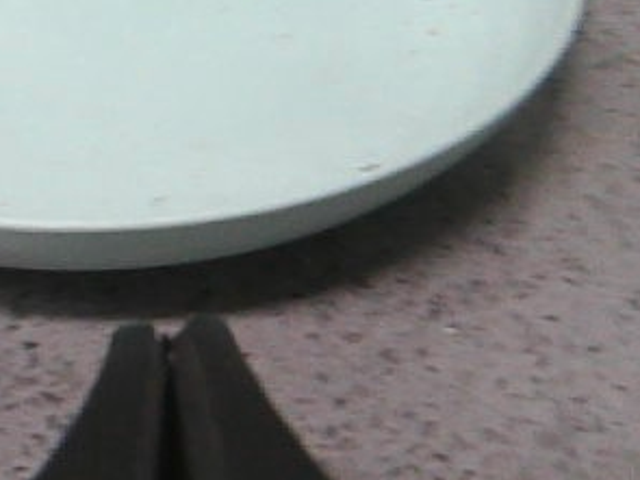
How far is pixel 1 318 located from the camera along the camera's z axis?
0.571 feet

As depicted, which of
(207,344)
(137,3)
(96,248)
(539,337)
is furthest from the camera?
(137,3)

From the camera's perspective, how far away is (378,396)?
6.81 inches

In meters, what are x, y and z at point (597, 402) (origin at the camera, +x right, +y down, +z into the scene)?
(0.042, 0.025, 0.178)

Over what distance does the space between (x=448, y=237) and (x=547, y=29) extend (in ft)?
0.155

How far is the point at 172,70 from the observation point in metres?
0.223

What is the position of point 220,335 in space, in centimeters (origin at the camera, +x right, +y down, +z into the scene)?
(-1.0, 1.0, 11.2)

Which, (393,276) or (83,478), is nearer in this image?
(83,478)

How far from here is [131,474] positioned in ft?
0.276

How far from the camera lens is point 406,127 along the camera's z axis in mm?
216

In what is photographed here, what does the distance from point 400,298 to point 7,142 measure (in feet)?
0.265

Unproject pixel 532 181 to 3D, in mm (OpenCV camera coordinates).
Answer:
(41, -12, 215)

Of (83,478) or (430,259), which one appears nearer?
(83,478)

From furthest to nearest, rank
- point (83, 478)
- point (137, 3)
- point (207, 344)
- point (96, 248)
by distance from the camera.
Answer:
1. point (137, 3)
2. point (96, 248)
3. point (207, 344)
4. point (83, 478)

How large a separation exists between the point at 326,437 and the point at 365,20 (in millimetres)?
111

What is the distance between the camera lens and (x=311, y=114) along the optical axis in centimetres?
21.8

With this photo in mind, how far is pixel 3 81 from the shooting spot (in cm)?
21.5

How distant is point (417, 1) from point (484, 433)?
0.115m

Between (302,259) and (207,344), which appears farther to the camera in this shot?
(302,259)

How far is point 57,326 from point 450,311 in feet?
0.217

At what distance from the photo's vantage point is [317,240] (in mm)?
195

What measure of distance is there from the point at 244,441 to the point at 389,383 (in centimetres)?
8.8

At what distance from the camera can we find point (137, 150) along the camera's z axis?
204 mm
